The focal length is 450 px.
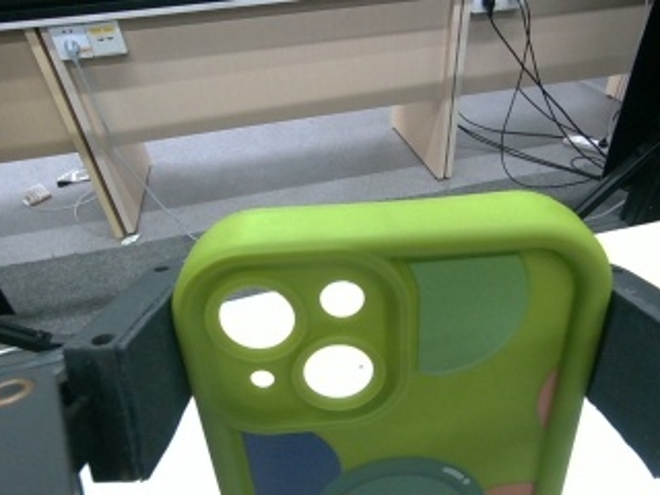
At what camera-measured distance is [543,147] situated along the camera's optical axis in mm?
1862

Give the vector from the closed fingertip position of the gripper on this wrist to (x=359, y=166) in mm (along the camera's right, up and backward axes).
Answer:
(116, 354, -1788)

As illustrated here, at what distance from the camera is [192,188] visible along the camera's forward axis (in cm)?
183.7

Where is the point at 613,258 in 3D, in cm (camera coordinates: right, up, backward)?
(24.4, -1.0, -37.5)

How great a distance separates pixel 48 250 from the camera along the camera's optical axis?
1.546 meters

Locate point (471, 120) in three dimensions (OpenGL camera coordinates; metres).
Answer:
(0.671, 0.602, -2.096)

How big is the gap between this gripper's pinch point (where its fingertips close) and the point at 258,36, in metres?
1.375

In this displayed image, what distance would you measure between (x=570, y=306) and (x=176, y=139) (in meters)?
2.355

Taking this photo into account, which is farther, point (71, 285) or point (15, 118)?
point (71, 285)

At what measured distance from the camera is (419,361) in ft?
0.254

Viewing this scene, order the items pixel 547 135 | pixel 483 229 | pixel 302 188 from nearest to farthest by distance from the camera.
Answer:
pixel 483 229, pixel 302 188, pixel 547 135

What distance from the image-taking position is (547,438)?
0.083 meters

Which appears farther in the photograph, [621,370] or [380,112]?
[380,112]

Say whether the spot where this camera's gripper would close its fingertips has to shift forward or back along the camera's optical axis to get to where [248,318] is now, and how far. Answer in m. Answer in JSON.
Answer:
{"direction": "forward", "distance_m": 0.231}

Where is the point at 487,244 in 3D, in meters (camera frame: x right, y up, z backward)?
(0.025, 0.001, -0.070)

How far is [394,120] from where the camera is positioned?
2125 mm

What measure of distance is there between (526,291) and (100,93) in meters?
1.484

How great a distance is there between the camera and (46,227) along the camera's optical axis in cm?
166.2

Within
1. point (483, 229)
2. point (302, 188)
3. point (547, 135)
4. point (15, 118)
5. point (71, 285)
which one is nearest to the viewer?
point (483, 229)

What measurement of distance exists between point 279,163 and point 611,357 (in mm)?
1940

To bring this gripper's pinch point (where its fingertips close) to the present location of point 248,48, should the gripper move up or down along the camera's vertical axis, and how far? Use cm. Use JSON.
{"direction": "up", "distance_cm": 59.8}

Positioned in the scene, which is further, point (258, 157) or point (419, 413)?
point (258, 157)

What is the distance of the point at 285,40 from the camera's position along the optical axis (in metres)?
1.342

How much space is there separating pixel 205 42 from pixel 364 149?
91.3cm

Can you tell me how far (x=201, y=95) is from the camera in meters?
1.381

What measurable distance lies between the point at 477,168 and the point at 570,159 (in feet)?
1.225

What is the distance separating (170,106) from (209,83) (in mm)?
139
